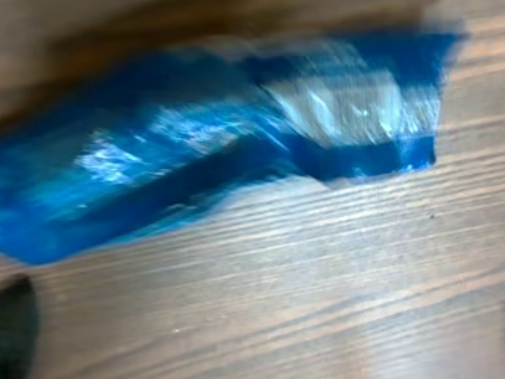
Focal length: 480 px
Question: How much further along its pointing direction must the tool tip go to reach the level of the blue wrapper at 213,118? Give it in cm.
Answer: Approximately 5.2 centimetres.

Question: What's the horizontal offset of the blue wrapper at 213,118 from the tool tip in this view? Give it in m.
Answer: 0.016 metres left.

